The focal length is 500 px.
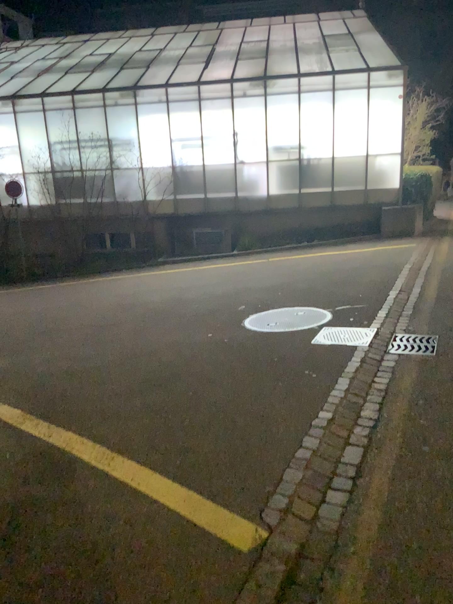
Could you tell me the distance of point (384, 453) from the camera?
9.07 ft

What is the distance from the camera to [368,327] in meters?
4.89

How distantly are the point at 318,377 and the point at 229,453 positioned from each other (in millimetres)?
1222

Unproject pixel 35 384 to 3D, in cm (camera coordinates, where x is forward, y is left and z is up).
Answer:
(431, 163, -76)

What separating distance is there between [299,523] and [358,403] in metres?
1.28

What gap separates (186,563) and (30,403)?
7.57 feet

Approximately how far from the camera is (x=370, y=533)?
2.16 m

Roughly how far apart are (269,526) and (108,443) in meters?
1.25

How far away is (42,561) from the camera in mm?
2080

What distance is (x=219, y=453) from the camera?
282 cm

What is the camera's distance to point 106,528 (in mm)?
2254

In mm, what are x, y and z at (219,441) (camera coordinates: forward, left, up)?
(2959, 36, -858)

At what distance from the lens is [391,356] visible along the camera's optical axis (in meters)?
4.19

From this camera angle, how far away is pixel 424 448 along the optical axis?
2.77m

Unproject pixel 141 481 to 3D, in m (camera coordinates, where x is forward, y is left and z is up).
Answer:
(2.61, 0.44, -0.96)

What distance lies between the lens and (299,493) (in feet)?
8.01

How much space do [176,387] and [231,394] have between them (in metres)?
0.49
